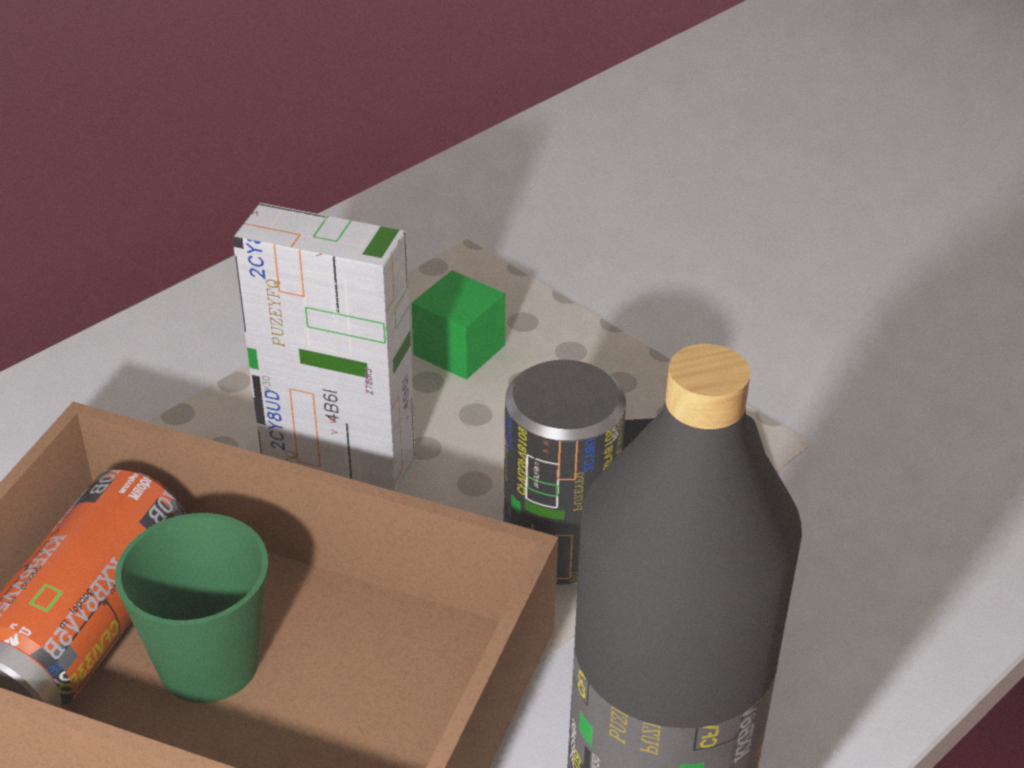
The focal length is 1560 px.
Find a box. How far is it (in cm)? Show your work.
Location: (328, 342)
Endpoints: (247, 350), (410, 344)
Size in the image = sqrt((410 - 247)^2 + (350 - 344)^2) = 163 px
True size: about 9.6 cm
Depth = focal length * true size / size in the image = 1560 * 9.6 / 163 = 91.9 cm
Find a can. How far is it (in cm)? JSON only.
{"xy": [559, 449], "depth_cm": 83.2}
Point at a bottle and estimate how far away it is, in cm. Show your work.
Location: (683, 583)
Endpoints: (579, 552), (796, 565)
Size in the image = sqrt((796 - 579)^2 + (565 - 552)^2) = 217 px
True size: about 8.5 cm
Depth = focal length * true size / size in the image = 1560 * 8.5 / 217 = 61.1 cm
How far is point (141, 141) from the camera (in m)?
2.81
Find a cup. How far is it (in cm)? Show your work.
Location: (192, 587)
Endpoints: (167, 519), (246, 684)
Size in the image = sqrt((246 - 167)^2 + (684 - 519)^2) = 183 px
True size: about 9.8 cm
Depth = focal length * true size / size in the image = 1560 * 9.8 / 183 = 83.5 cm
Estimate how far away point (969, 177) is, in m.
1.24
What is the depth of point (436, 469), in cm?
97.9
